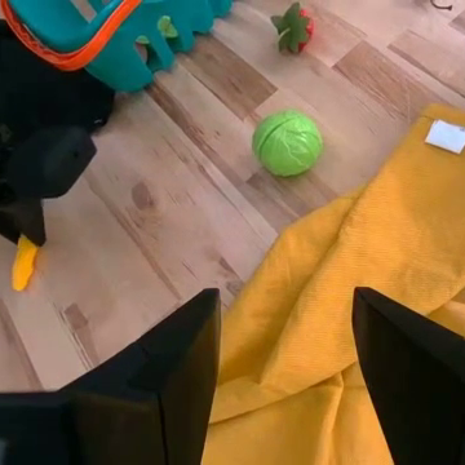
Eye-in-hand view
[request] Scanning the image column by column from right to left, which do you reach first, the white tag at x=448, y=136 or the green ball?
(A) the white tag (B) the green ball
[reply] (A)
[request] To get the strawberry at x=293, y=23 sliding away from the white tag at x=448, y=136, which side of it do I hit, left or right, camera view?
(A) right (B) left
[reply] (A)
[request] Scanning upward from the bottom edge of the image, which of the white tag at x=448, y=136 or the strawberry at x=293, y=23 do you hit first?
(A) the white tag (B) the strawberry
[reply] (A)
